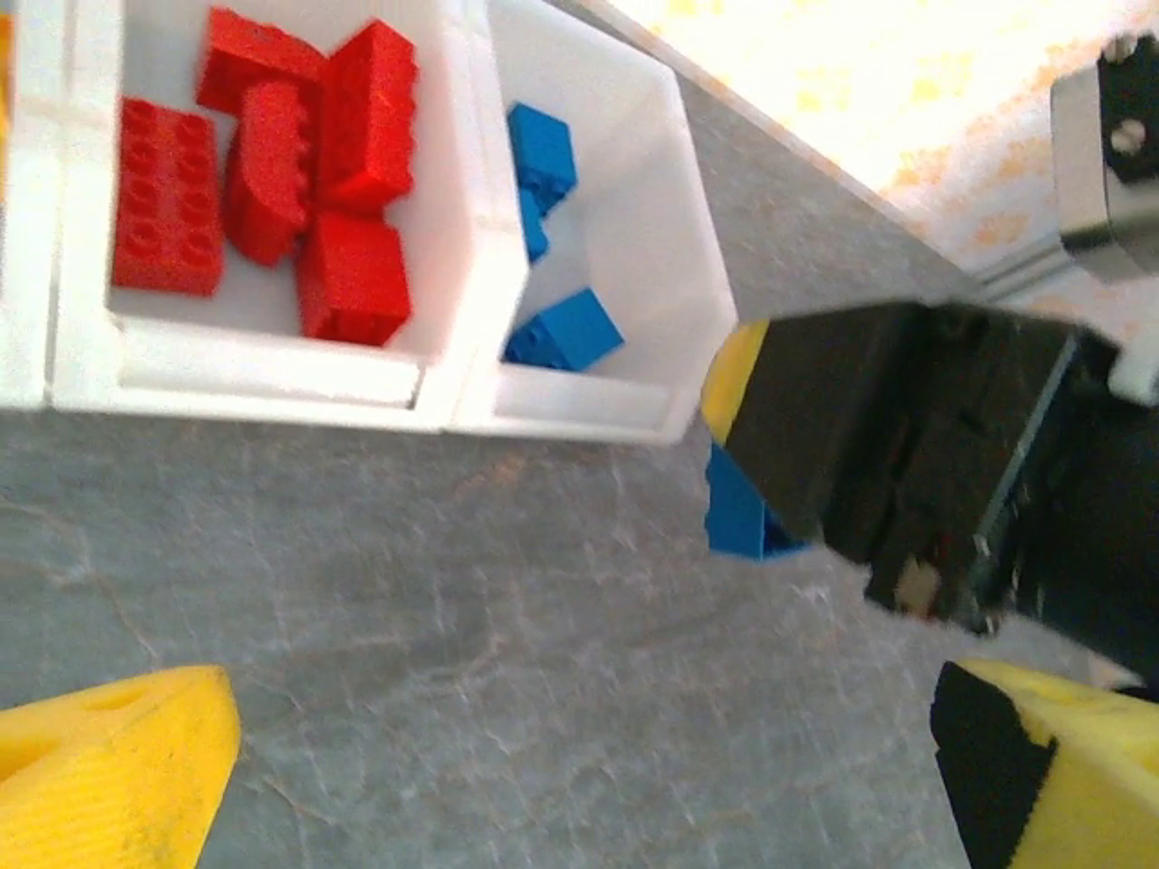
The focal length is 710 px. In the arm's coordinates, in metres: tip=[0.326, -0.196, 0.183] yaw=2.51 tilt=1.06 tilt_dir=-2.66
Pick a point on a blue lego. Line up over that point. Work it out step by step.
Blue lego: pixel (573, 334)
Going straight down, the gripper lands at: (242, 742)
Error right in the image: about 0.097 m
Error up in the image: about 0.166 m
Image right, in the arm's axes = (cos(yaw), sin(yaw)) = (cos(2.51), sin(2.51)) = (-0.807, 0.590)
Image up, in the arm's axes = (-sin(yaw), cos(yaw)) = (-0.590, -0.807)
Move = error right * image right + error up * image up = 0.097 * (-0.807, 0.590) + 0.166 * (-0.590, -0.807) = (-0.176, -0.077) m
New position = tip + move = (0.326, -0.196) + (-0.176, -0.077) = (0.150, -0.273) m
Length of the move = sqrt((-0.176)^2 + (-0.077)^2) = 0.192 m
Lined up to begin with (within 0.02 m)? 0.192 >= 0.02, so no
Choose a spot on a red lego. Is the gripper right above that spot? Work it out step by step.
Red lego: pixel (167, 248)
Going straight down, the gripper lands at: (242, 742)
Error right in the image: about -0.057 m
Error up in the image: about 0.148 m
Image right, in the arm's axes = (cos(yaw), sin(yaw)) = (cos(2.51), sin(2.51)) = (-0.807, 0.590)
Image up, in the arm's axes = (-sin(yaw), cos(yaw)) = (-0.590, -0.807)
Move = error right * image right + error up * image up = -0.057 * (-0.807, 0.590) + 0.148 * (-0.590, -0.807) = (-0.041, -0.153) m
New position = tip + move = (0.326, -0.196) + (-0.041, -0.153) = (0.285, -0.349) m
Length of the move = sqrt((-0.041)^2 + (-0.153)^2) = 0.158 m
Lined up (within 0.02 m)? 0.158 >= 0.02, so no
